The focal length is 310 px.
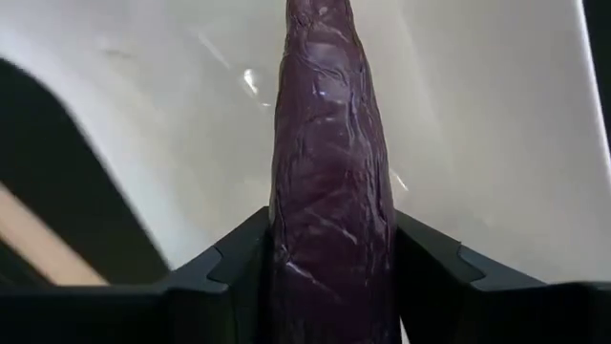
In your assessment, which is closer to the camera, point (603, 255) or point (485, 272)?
point (485, 272)

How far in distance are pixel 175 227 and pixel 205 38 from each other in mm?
105

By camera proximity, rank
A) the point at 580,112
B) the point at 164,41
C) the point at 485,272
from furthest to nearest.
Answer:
the point at 580,112 > the point at 164,41 > the point at 485,272

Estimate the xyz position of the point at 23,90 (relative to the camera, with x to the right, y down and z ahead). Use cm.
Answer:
(-14.0, -4.1, 15.5)

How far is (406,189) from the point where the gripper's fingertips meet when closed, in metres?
0.089

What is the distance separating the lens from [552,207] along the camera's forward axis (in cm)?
19.1

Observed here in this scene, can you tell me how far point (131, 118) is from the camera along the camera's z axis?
16.2 cm

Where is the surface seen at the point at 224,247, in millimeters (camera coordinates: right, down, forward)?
(-19, 18, 74)

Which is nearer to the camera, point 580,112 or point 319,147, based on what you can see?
point 319,147

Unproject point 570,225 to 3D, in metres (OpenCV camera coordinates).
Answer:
(0.169, 0.034, 0.195)

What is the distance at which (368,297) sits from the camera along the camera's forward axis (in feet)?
0.237

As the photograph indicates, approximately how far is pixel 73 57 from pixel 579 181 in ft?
0.954

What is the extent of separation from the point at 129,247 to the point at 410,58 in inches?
7.45

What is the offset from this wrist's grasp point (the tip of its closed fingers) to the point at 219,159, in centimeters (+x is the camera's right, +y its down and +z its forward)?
(-5.6, -2.5, 6.1)

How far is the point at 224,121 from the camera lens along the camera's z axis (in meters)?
0.166

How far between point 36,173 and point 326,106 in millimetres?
172

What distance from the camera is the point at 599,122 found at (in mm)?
179

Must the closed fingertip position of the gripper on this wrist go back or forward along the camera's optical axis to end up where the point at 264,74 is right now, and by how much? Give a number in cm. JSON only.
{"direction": "forward", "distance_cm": 5.2}

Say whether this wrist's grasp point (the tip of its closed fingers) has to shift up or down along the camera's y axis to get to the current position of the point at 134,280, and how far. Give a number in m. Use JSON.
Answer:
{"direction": "down", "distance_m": 0.047}

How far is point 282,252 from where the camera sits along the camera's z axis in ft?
0.247

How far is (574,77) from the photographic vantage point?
0.563 feet

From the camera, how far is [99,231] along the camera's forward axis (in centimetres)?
17.6

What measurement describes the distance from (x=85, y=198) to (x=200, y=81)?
92 millimetres

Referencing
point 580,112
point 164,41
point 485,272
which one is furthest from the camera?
point 580,112

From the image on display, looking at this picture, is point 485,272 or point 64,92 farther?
point 64,92

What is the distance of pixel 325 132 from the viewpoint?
0.080 meters

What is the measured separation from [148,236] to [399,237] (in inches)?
5.91
